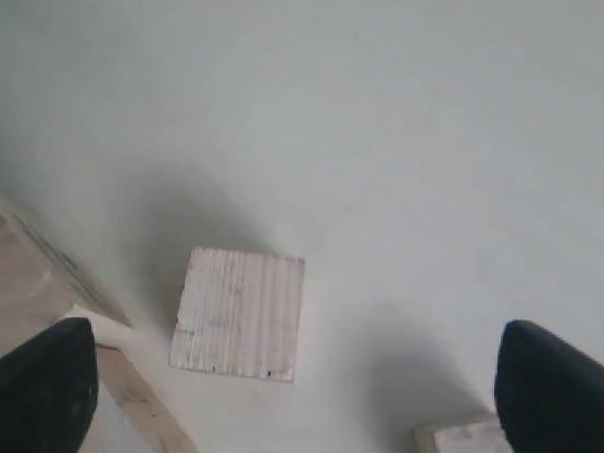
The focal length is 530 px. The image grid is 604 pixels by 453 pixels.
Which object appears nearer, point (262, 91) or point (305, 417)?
point (305, 417)

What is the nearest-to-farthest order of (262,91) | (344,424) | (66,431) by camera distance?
1. (66,431)
2. (344,424)
3. (262,91)

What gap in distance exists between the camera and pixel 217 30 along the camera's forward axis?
328 mm

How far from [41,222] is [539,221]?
0.863 feet

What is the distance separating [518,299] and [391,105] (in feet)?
0.415

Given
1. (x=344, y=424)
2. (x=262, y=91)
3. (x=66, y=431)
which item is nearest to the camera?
(x=66, y=431)

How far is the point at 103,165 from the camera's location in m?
0.295

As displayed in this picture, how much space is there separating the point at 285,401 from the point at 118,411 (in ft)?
0.263

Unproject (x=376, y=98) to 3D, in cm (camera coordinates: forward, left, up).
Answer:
(31.2, -4.4, 7.5)

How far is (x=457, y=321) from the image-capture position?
0.269 metres

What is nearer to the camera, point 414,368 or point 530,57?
point 414,368

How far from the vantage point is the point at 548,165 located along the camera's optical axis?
0.981 feet

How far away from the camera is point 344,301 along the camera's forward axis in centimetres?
27.1

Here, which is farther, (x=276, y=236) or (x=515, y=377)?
(x=276, y=236)

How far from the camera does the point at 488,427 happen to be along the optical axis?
0.219 m

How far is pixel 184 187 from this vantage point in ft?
0.953

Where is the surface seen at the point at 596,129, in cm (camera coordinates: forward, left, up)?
(30.8, -16.8, 5.5)

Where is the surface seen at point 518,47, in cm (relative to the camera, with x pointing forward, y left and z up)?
(32.8, -13.2, 11.0)

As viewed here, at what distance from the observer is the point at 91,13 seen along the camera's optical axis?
331mm

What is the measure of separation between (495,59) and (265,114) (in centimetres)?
14.4

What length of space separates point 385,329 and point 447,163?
0.100m

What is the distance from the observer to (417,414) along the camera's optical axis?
0.834 ft

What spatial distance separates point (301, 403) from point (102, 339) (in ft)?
0.311
